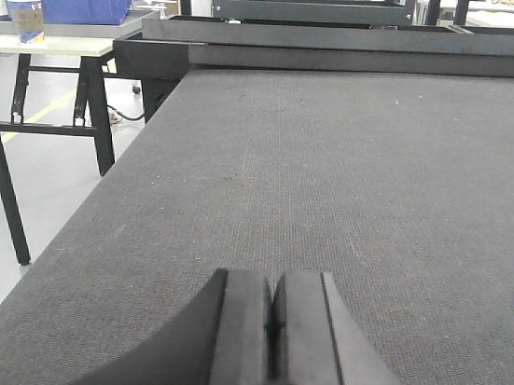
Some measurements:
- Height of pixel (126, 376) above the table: 14.7 cm
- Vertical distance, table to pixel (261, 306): 14.0 cm
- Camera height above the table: 20.4 cm
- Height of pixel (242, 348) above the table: 14.3 cm
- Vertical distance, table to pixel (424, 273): 0.0 cm
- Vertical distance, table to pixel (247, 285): 13.9 cm
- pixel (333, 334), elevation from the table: 14.0 cm
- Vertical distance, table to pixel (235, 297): 13.9 cm
